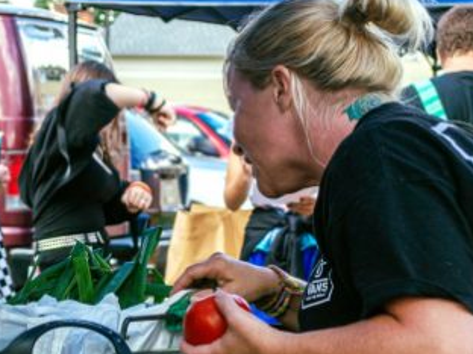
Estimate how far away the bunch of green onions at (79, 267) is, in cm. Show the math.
Edges: (9, 301), (159, 275)
Actual span ~ 30.8 cm
Apparent span = sqrt((159 - 9)**2 + (301 - 275)**2) = 152 px
Focal length ~ 1340 px
Depth = focal length * actual span / apparent span = 1340 * 30.8 / 152 = 271.5 cm
